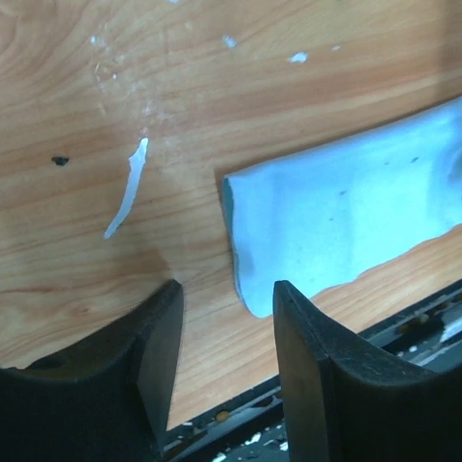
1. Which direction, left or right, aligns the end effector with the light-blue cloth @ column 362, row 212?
Right, as far as I can tell.
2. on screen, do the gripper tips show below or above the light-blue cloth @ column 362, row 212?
In the photo, the gripper tips are below the light-blue cloth @ column 362, row 212.
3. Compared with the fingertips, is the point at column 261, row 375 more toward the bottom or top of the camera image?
The point at column 261, row 375 is nearer the bottom of the camera image than the fingertips.
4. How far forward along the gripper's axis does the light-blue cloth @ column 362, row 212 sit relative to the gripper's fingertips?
Approx. 0.041 m.
